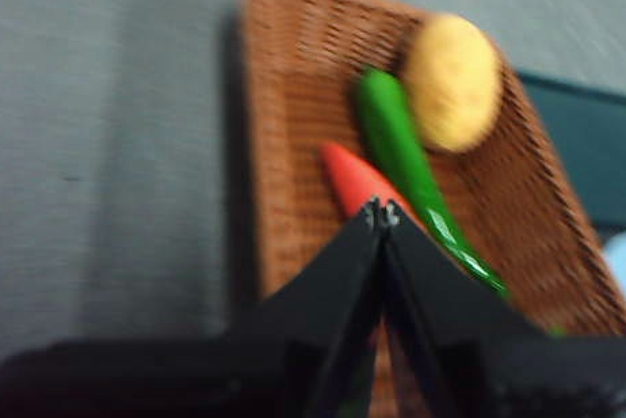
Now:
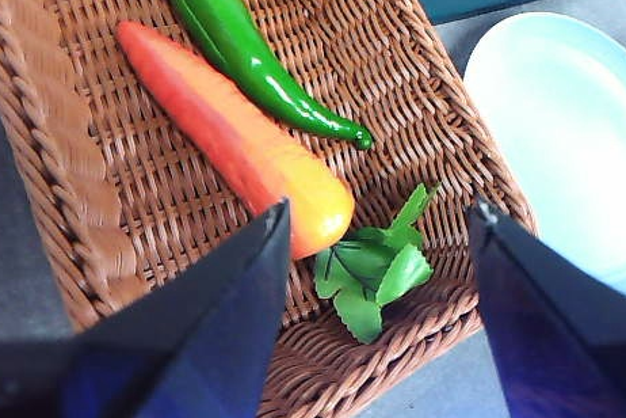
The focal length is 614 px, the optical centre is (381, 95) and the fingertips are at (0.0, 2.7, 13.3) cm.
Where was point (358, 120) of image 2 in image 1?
[497, 278]
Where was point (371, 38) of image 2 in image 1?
[523, 209]
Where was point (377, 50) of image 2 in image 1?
[527, 219]
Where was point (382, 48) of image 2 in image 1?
[532, 218]
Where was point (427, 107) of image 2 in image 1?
[569, 273]
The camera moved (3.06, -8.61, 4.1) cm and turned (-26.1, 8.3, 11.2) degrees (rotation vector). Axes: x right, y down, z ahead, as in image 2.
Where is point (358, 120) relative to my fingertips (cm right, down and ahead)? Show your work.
In image 1: (497, 278)
Lens distortion: small
With the camera's turn undone = (497, 278) rotated by (26.1, -8.3, -11.2) degrees = (409, -24)
Disparity in y = -24 - 120 = -144 px
Pixels from centre = -24 - 95 = -119 px
Depth = (focal length · move down - pixels from centre · move ahead) / disparity = (614 · (-8.61) - (-119) · 4.1) / (-144) = (-5286.54 - (-487.9)) / (-144) = -4798.64 / (-144) = 33.3 cm
Right of the camera = (x - centre x) · depth / focal length = (358 - 381) · 33.3 / 614 = -1.2 cm
Down from the camera = (y - centre y) · depth / focal length = (120 - 95) · 33.3 / 614 = 1.4 cm
Offset = (right, down, depth) - fingertips = (-1.2, 1.4, 33.3) - (0.0, 2.7, 13.3) = (-1.2, -1.3, 20.0) cm
Between the fingers? no
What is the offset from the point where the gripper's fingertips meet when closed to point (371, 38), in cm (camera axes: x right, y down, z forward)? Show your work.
In image 1: (523, 209)
Lens distortion: small
With the camera's turn undone = (523, 209) rotated by (26.1, -8.3, -11.2) degrees = (425, -96)
Disparity in y = -96 - 38 = -134 px
Pixels from centre = -96 - 95 = -191 px
Depth = (focal length · move down - pixels from centre · move ahead) / disparity = (614 · (-8.61) - (-191) · 4.1) / (-134) = (-5286.54 - (-783.1)) / (-134) = -4503.44 / (-134) = 33.6 cm
Right of the camera = (x - centre x) · depth / focal length = (371 - 381) · 33.6 / 614 = -0.5 cm
Down from the camera = (y - centre y) · depth / focal length = (38 - 95) · 33.6 / 614 = -3.1 cm
Offset = (right, down, depth) - fingertips = (-0.5, -3.1, 33.6) - (0.0, 2.7, 13.3) = (-0.5, -5.8, 20.3) cm
Between the fingers? no
